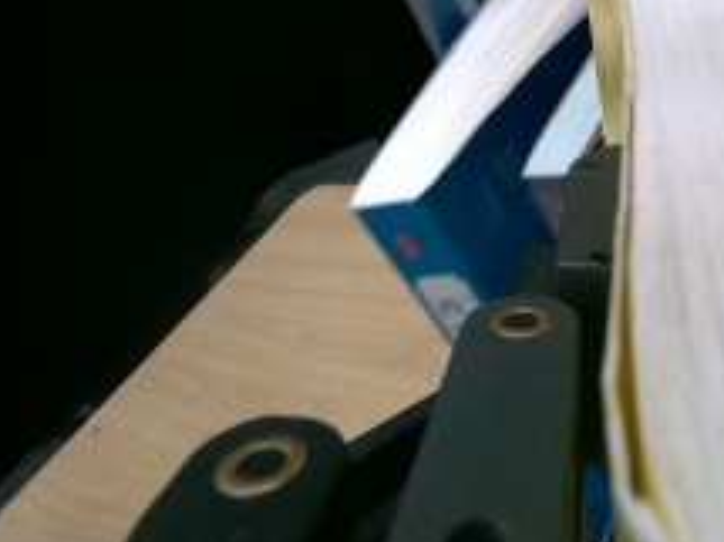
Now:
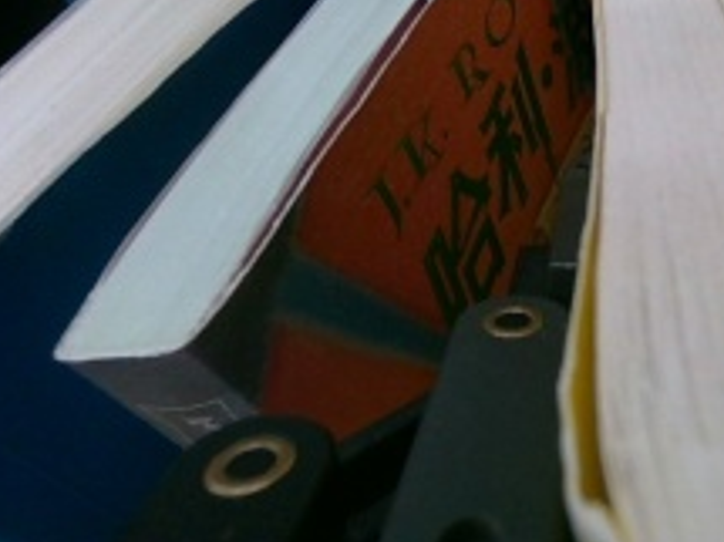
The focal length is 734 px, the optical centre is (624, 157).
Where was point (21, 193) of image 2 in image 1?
[469, 131]
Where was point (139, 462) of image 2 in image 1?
[495, 250]
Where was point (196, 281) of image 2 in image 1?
[554, 157]
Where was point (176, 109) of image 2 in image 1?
[516, 102]
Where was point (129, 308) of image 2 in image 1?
[533, 164]
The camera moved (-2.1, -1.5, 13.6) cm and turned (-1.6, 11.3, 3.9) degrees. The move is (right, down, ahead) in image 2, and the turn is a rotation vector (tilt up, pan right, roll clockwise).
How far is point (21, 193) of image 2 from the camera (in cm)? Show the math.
Same point in image 1: (469, 131)
Lens distortion: small
Corrected for the turn = (469, 131) rotated by (1.6, -11.3, -3.9) degrees = (307, 125)
Shift in x = 307 - 21 = 286 px
Pixels from centre = 307 - 624 = -317 px
Depth = (focal length * move right - pixels from centre * move ahead) / shift = (734 * (-2.1) - (-317) * 13.6) / 286 = (-1541.4 - (-4311.2)) / 286 = 2769.8 / 286 = 9.7 cm
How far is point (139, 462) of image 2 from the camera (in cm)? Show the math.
Same point in image 1: (495, 250)
Lens distortion: small
Corrected for the turn = (495, 250) rotated by (1.6, -11.3, -3.9) degrees = (346, 248)
Shift in y = 248 - 462 = -214 px
Pixels from centre = 248 - 157 = 91 px
Depth = (focal length * move down - pixels from centre * move ahead) / shift = (734 * (-1.5) - 91 * 13.6) / (-214) = (-1101 - 1237.6) / (-214) = -2338.6 / (-214) = 10.9 cm
